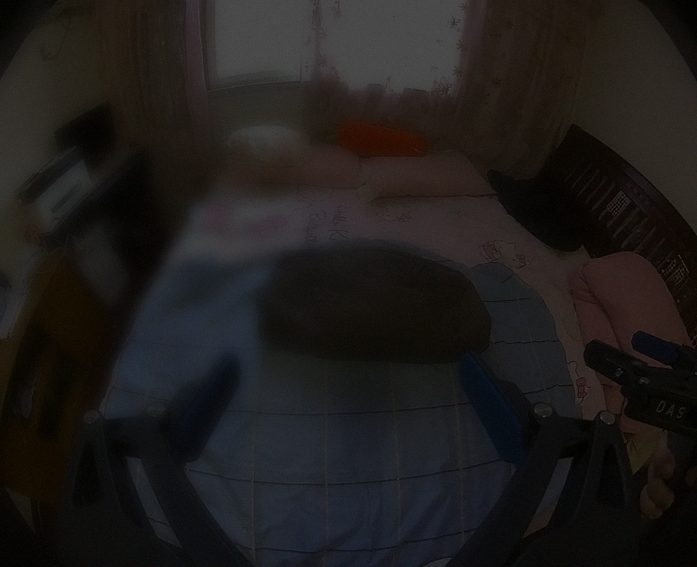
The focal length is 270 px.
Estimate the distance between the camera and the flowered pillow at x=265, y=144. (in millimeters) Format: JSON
{"value_mm": 1048}
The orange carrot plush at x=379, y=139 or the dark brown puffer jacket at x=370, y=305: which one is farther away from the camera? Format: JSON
{"value": "orange carrot plush"}
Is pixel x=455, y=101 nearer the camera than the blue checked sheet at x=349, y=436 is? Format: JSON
{"value": false}
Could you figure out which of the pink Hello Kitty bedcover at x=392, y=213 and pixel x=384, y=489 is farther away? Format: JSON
{"value": "pink Hello Kitty bedcover at x=392, y=213"}
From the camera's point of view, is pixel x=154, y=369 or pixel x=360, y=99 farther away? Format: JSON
{"value": "pixel x=360, y=99"}
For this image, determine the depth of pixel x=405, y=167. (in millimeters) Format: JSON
{"value_mm": 1134}
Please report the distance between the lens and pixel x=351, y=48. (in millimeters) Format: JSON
{"value_mm": 936}
